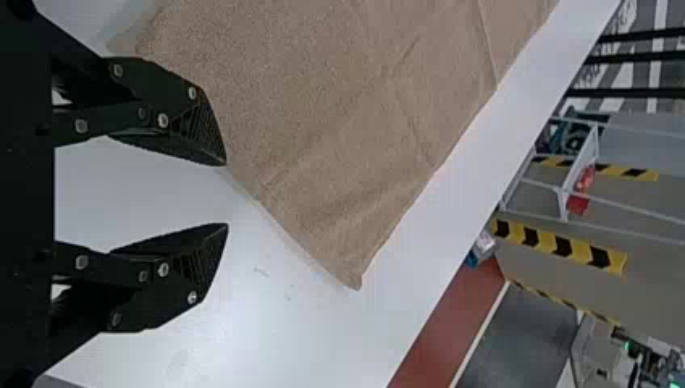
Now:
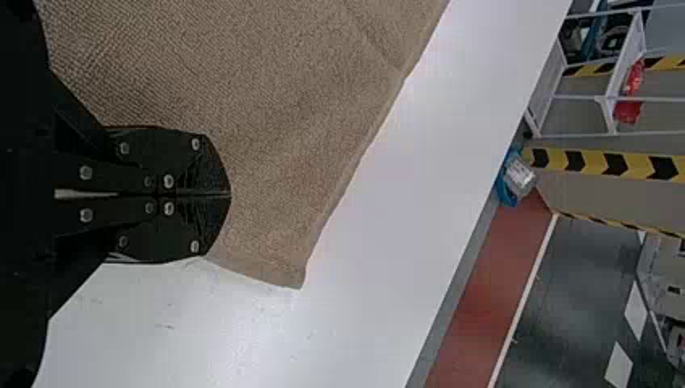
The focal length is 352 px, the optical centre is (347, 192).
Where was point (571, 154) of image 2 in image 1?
[528, 231]
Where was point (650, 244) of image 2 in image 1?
[586, 326]
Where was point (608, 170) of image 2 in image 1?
[556, 251]
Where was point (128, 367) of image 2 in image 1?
[266, 317]
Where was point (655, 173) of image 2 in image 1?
[593, 261]
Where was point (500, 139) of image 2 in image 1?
[480, 218]
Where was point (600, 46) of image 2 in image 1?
[564, 143]
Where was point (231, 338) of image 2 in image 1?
[313, 314]
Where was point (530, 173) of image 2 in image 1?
[492, 241]
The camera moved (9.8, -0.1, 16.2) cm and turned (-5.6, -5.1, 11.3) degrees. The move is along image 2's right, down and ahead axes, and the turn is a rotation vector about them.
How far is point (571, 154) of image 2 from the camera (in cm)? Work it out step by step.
In image 1: (528, 231)
Lens distortion: small
Corrected for the turn = (528, 231) rotated by (5.6, 5.1, -11.3) degrees = (570, 157)
Parallax in y = 157 - 154 = 3 px, too small to triangulate
Estimated depth ≈ 198.0 cm
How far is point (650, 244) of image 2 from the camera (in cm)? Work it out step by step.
In image 1: (586, 326)
Lens distortion: small
Corrected for the turn = (586, 326) rotated by (5.6, 5.1, -11.3) degrees = (647, 242)
Parallax in x = 647 - 650 = -3 px, too small to triangulate
Estimated depth ≈ 524.9 cm
